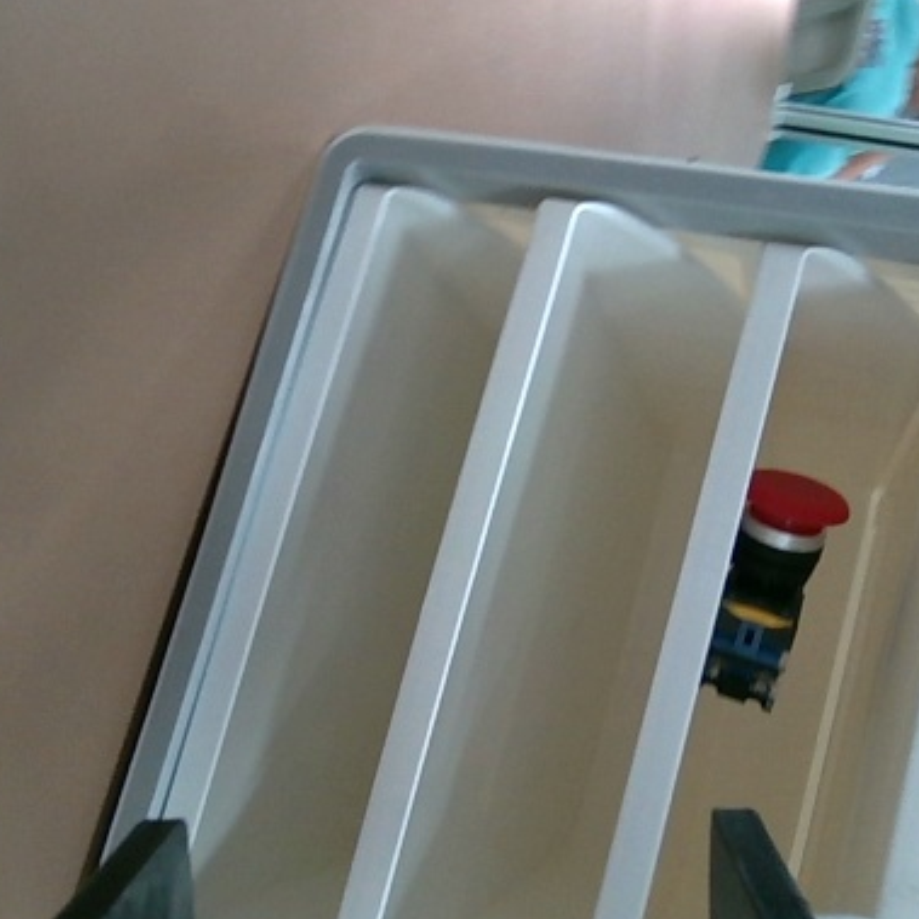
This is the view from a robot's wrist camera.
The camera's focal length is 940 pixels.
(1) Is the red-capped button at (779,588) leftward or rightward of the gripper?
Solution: Right.
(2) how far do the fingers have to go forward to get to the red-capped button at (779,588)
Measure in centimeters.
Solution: Around 15.4 centimeters.
